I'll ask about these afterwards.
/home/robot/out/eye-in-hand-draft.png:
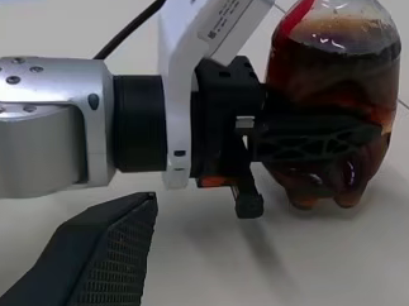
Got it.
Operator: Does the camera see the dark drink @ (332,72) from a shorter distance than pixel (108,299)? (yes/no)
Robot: no
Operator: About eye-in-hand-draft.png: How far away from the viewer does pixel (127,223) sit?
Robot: About 9 cm from the camera.
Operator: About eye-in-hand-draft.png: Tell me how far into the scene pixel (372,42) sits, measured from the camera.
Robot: Estimated at 23 cm.
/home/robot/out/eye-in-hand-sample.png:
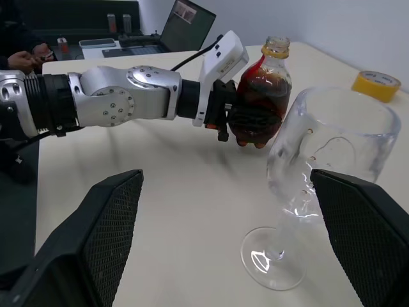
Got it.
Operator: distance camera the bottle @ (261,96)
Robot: That's 32 cm.
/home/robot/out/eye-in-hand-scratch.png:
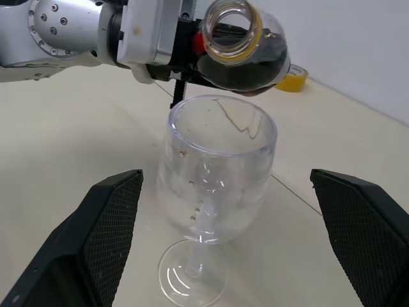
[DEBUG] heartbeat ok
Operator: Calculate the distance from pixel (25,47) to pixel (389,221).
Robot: The distance is about 27 cm.
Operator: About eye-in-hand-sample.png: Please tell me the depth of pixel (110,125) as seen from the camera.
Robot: About 30 cm from the camera.
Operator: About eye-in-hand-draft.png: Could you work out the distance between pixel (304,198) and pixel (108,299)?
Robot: The distance is about 23 cm.
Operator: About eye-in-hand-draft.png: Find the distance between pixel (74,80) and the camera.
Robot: Approximately 22 cm.
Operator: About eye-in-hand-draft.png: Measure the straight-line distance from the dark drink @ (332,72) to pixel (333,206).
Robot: Estimated: 10 cm.
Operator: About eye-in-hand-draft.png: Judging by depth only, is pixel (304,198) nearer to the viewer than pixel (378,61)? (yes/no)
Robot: no
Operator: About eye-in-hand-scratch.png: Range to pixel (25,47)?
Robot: About 21 cm from the camera.
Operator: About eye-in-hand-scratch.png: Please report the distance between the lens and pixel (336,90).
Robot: That's 66 cm.
